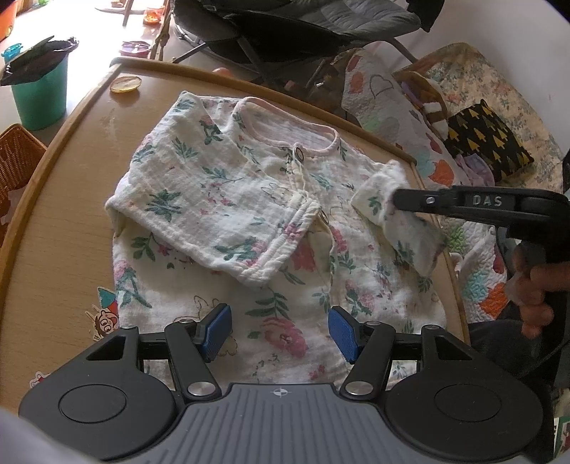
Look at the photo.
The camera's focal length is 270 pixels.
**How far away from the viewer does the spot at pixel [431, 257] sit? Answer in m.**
0.227m.

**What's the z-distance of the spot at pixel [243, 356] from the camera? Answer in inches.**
5.9in.

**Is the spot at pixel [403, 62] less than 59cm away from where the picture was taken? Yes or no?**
No.

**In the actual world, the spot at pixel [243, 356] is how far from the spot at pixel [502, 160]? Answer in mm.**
1257mm.

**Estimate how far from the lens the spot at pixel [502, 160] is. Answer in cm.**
81.4cm.

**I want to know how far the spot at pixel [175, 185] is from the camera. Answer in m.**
0.167m.

